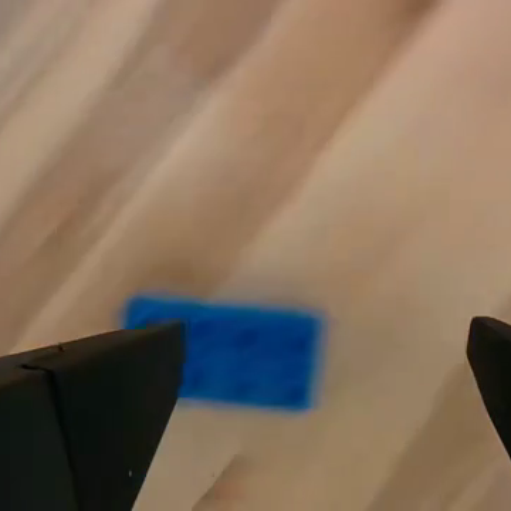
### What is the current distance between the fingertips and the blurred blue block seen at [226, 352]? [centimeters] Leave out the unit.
5.9

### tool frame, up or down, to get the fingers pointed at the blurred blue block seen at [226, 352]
down

